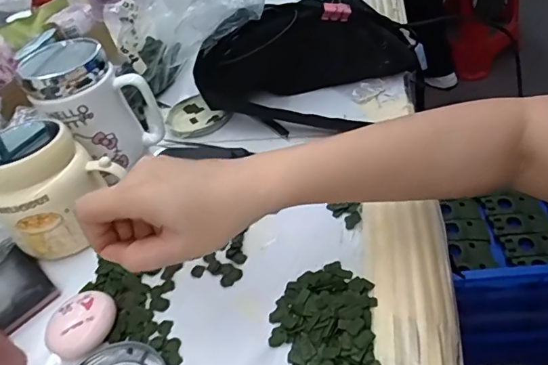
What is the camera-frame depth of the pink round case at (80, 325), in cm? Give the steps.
Edges: (109, 295), (52, 353)
True size parallel to the image plane ≈ 6.1 cm
Apparent size = √((109 - 52)² + (353 - 295)²) = 81 px
Focal length ≈ 460 px
Distance from the camera = focal length · true size / apparent size = 460 · 6.1 / 81 = 34.6 cm
